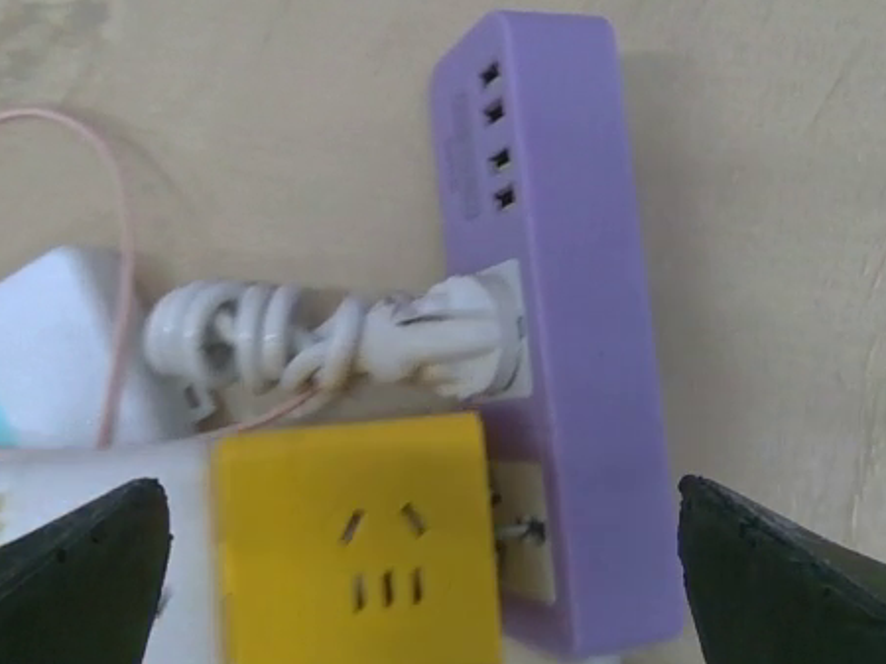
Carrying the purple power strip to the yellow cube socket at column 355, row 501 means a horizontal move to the left in the frame.
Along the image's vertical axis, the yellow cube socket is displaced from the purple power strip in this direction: down.
